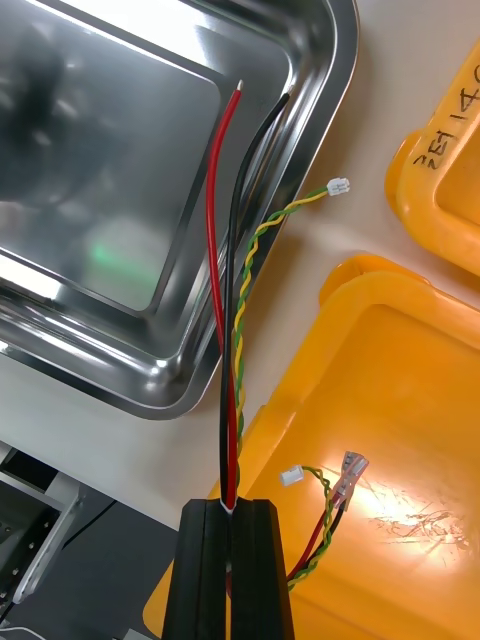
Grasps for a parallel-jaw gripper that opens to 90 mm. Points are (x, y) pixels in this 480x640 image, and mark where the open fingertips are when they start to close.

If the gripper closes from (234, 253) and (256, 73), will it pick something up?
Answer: No

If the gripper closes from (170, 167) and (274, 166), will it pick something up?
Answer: Yes

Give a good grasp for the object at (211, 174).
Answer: [[198, 145], [250, 149]]

